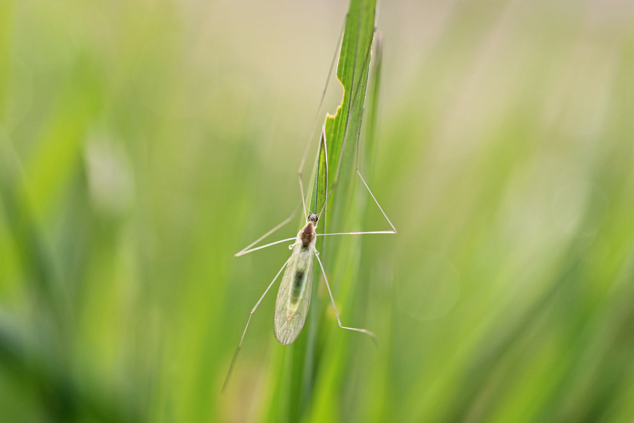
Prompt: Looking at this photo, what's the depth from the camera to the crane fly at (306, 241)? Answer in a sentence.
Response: The crane fly at (306, 241) has a depth from the camera of 5.5 cm.

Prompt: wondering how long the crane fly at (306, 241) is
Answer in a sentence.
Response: The longest measurement of the crane fly at (306, 241) is around 4.4 cm.

